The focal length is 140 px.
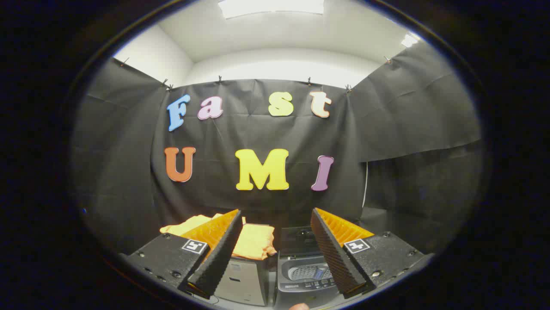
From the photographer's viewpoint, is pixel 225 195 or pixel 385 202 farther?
pixel 225 195

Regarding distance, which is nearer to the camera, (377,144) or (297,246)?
(297,246)

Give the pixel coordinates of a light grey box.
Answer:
[242,282]

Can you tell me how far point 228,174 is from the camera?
88.5 centimetres

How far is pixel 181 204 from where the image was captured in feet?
2.79

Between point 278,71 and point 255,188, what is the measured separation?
111.7 centimetres

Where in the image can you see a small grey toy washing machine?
[300,275]

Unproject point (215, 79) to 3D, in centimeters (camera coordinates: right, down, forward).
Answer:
(-57.7, -81.7, 97.3)

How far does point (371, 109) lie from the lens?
70.7 cm

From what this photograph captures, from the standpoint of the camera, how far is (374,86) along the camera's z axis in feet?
2.05

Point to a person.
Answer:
[299,306]

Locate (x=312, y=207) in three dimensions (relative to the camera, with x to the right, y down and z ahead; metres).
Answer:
(0.247, 0.428, 0.947)

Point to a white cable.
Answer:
(365,185)

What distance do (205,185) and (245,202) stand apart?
0.32 m

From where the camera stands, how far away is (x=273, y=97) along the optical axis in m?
0.93

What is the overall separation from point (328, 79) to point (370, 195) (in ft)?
3.73

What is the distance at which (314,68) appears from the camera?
1073mm

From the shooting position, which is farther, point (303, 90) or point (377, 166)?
point (303, 90)

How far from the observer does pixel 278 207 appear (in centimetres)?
91.3

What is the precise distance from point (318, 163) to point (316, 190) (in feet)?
0.71

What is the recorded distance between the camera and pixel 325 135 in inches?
36.66
